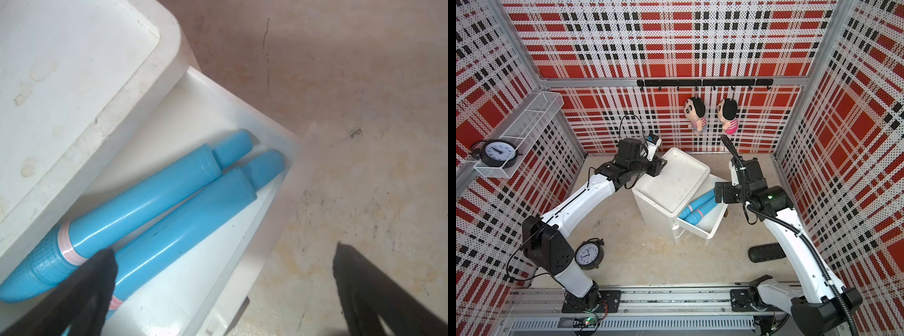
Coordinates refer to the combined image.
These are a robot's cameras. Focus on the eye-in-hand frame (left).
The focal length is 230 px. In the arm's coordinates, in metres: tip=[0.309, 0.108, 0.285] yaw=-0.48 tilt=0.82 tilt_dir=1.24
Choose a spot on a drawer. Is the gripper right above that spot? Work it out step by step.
Drawer: pixel (265, 219)
Spot straight below the gripper: (237, 252)
Gap right in the picture ≈ 0.019 m
Gap up in the picture ≈ 0.020 m
Picture right, in the arm's axes = (cos(yaw), sin(yaw)) = (cos(-0.48), sin(-0.48)) = (0.887, -0.462)
Picture up, in the arm's axes = (-sin(yaw), cos(yaw)) = (0.462, 0.887)
Move = gap right × picture right + gap up × picture up = 0.019 × (0.887, -0.462) + 0.020 × (0.462, 0.887) = (0.026, 0.009) m
Target = tip + move = (0.309, 0.108) + (0.026, 0.009) = (0.335, 0.117) m
Length of the move = √(0.026² + 0.009²) = 0.028 m
Lined up (within 0.02 m)? 0.028 ≥ 0.02, so no
